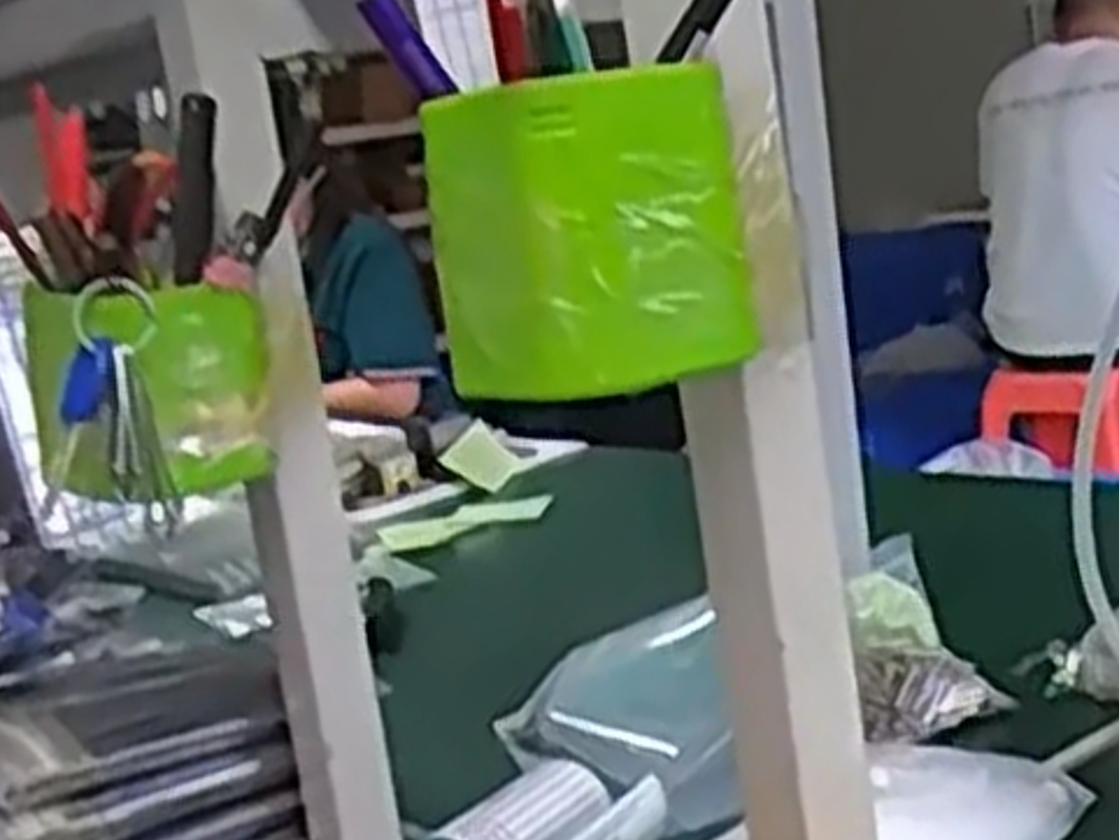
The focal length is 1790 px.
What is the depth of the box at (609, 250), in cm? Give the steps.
Edges: (563, 75), (611, 397)
Real size ≈ 8.8 cm
Apparent size = √((611 − 563)² + (397 − 75)²) = 326 px
Depth = focal length × real size ÷ apparent size = 1790 × 8.8 ÷ 326 = 48.3 cm
